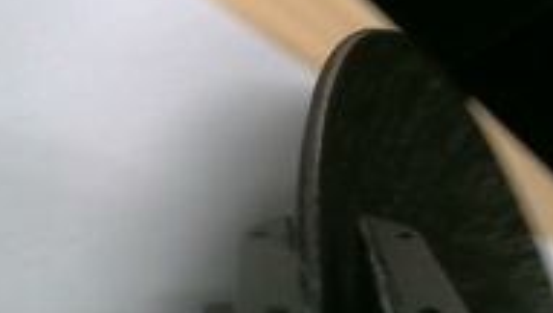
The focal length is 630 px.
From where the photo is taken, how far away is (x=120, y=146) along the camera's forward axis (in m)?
0.117

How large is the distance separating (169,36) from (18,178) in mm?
57

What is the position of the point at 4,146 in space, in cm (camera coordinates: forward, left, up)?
(9.7, 4.2, 0.1)

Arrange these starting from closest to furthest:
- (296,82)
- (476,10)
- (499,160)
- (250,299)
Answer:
(250,299)
(296,82)
(499,160)
(476,10)

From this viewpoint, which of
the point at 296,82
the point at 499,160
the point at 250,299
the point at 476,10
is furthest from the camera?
the point at 476,10

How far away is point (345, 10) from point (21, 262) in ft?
0.778

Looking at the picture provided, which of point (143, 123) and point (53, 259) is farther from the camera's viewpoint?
point (143, 123)

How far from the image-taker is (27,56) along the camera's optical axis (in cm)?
10.8

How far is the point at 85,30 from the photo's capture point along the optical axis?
122mm

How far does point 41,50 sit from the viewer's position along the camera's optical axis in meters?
0.111

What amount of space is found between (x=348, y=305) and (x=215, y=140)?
6.0 cm

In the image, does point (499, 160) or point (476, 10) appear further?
point (476, 10)

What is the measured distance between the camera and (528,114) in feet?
4.127

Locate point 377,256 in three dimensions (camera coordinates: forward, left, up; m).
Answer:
(0.095, -0.015, -0.015)

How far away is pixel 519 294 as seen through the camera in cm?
21.7

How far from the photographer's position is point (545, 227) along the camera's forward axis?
44.4 cm

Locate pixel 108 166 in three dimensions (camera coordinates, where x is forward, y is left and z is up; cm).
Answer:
(11.2, 3.0, -0.2)

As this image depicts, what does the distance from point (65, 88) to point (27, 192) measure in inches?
0.91

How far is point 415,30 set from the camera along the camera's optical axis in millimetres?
1361

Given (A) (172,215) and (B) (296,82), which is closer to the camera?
(A) (172,215)

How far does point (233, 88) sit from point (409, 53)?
6.5cm

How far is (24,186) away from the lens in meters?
0.097

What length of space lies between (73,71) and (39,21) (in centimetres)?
1.0
